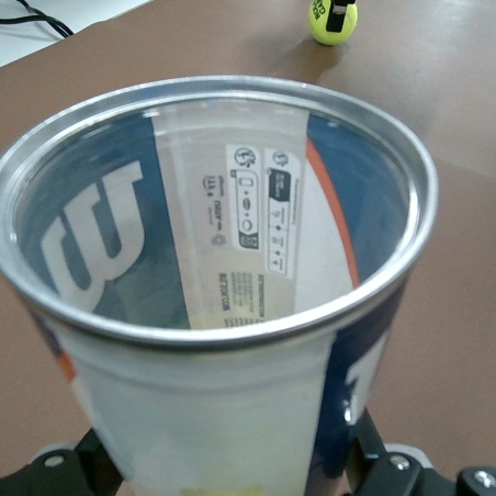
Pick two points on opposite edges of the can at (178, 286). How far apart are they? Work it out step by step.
Actual span ~ 11.6 cm
Edges: (114, 460), (255, 77)
Span in the image = sqrt((255 - 114)**2 + (460 - 77)**2) = 408 px
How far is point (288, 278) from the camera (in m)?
0.164
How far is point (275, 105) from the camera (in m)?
0.132
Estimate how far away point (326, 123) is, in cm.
12.8
